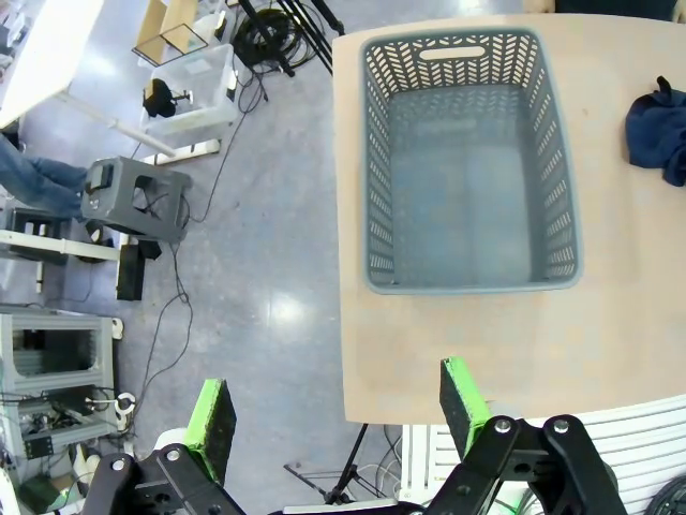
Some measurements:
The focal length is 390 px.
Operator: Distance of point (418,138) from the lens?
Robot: The depth is 512 millimeters.
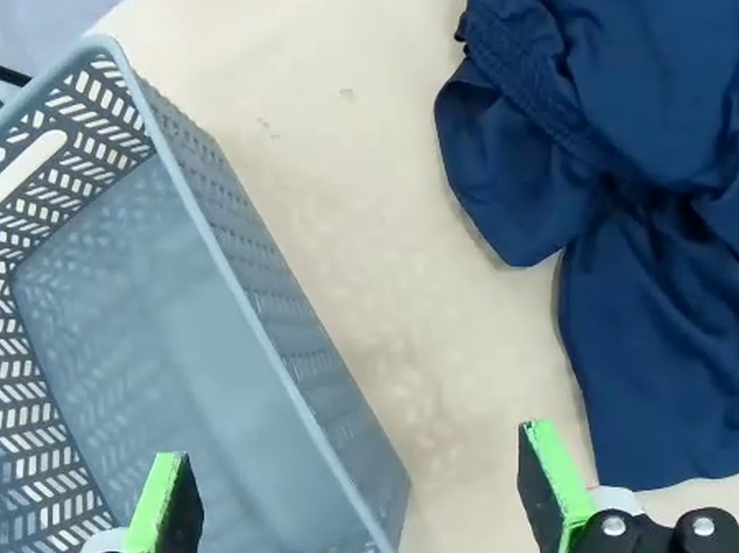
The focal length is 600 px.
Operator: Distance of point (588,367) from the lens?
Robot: The depth is 307 millimeters.
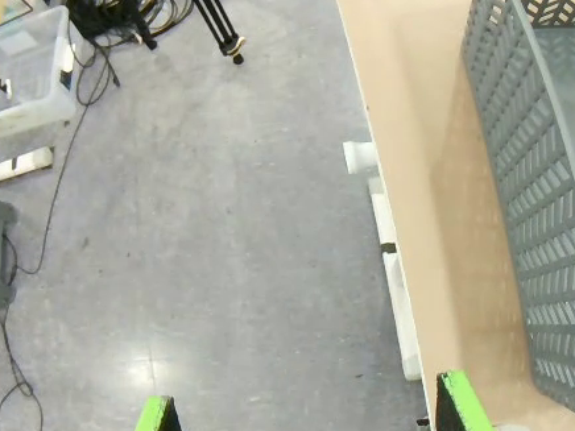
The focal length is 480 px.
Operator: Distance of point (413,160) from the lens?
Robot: The depth is 327 millimeters.
